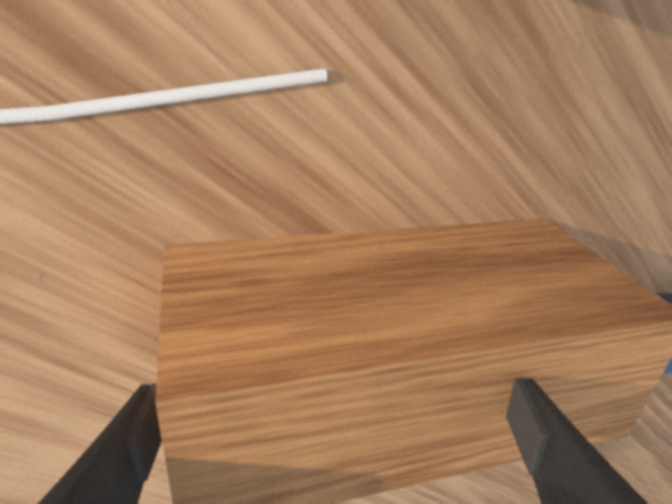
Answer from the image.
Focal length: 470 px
The depth of the point at (x=117, y=267) is 162 mm.
Between the point at (x=557, y=147) and the point at (x=370, y=357), the one that comes first in depth is the point at (x=370, y=357).
The scene depth at the block at (x=389, y=356) is 122 mm.
A straight line from the block at (x=389, y=356) to the point at (x=370, y=357) would be 5 mm long.
The scene depth at the point at (x=175, y=133) is 146 mm.
The point at (x=412, y=219) sits 186 mm from the camera.
